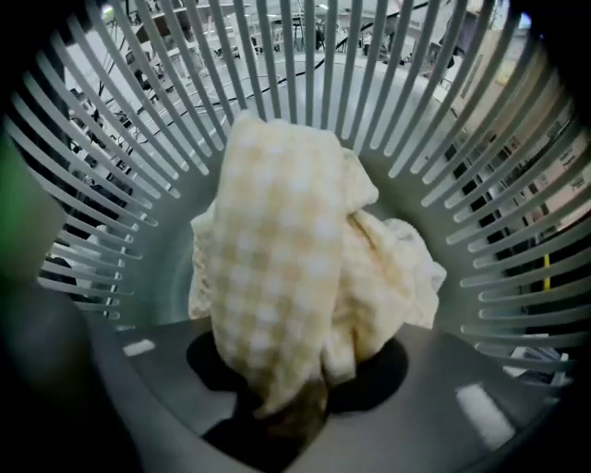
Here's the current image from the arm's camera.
[request] The surface at (242, 240) from the surface at (328, 269), distance, in centimeters? Round it. Answer in JSON.
[reply] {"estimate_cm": 4}
[request] Tell me if the surface at (260, 304) is beyond 10 centimeters from the camera. Answer in JSON.
[reply] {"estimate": false}
[request] How far is the surface at (319, 154) located from the checked cloth at (278, 267), in centimeters? Round it. Answer in JSON.
[reply] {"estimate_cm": 5}
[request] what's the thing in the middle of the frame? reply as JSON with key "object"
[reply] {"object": "yellow and white checked cloth"}
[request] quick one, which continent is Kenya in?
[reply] Kenya is in Africa.
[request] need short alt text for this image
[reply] A wrist-camera view of a checked cloth in a slatted grey basket.
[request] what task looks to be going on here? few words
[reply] handling laundry in a basket
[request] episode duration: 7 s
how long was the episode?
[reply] The episode lasted 7 s.
